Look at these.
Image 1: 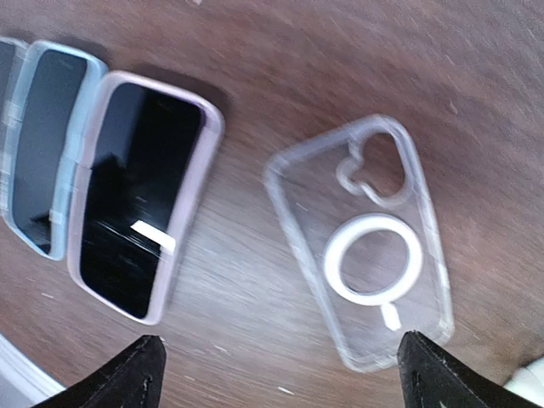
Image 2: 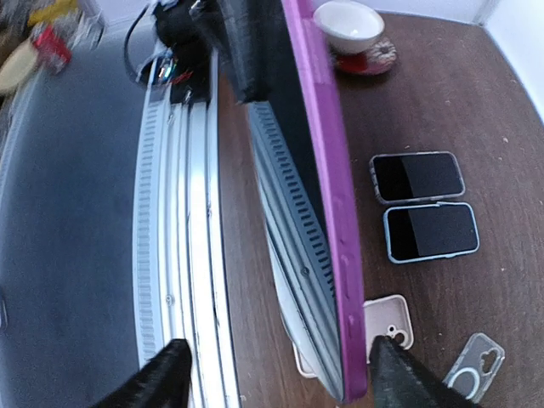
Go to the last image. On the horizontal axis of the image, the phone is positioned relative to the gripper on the right.
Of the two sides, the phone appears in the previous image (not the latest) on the left.
